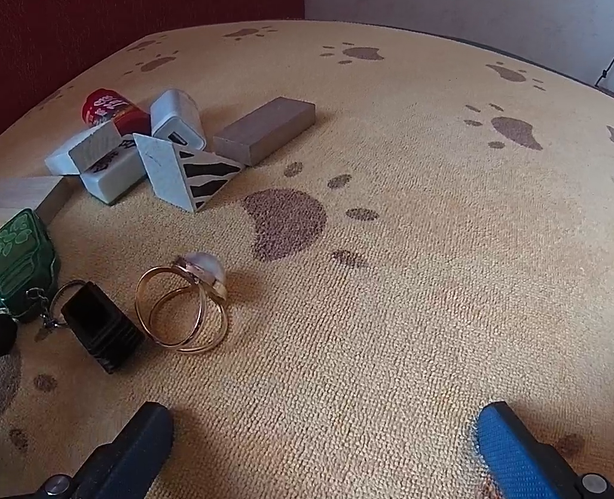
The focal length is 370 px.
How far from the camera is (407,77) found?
27.2 centimetres

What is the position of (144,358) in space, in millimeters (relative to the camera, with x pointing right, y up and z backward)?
(-60, -38, -120)

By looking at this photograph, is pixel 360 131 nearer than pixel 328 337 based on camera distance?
No

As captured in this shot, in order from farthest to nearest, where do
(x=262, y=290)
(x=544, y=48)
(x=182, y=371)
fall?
1. (x=544, y=48)
2. (x=262, y=290)
3. (x=182, y=371)

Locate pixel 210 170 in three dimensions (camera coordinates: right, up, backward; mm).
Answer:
(-45, 38, -167)

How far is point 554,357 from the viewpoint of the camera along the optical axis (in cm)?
11.2

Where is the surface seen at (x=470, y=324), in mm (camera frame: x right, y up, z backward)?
(60, -27, -124)

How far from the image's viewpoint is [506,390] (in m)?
0.105

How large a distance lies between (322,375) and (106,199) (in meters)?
0.146

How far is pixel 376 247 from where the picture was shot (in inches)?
5.91

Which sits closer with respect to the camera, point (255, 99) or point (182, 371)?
point (182, 371)

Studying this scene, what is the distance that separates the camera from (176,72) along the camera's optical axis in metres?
0.313

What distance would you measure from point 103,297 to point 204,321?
3.9 cm

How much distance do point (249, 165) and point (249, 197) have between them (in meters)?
0.027

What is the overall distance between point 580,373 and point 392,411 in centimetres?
7.8

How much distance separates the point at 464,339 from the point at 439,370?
1.6 cm

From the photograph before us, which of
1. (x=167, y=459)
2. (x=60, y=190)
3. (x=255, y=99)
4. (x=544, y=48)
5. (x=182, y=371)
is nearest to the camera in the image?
(x=167, y=459)

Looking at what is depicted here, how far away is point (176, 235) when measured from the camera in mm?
161

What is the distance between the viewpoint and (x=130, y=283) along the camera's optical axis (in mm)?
144

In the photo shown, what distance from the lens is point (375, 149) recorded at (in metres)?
0.198

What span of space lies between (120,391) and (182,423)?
0.028 m

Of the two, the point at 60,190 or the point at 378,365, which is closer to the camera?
the point at 378,365

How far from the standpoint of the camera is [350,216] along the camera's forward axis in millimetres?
162
